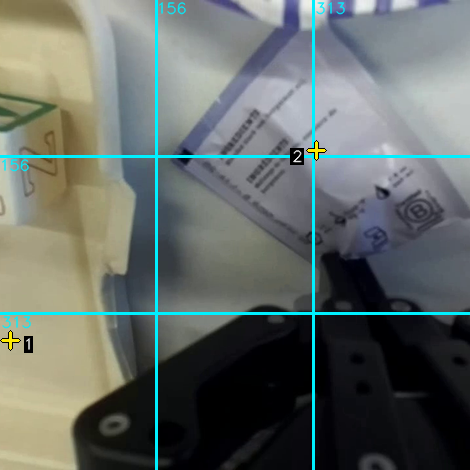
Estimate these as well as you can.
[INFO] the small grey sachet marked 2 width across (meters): 0.078
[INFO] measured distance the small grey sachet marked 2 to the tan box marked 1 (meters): 0.169
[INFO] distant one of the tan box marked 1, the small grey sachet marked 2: tan box
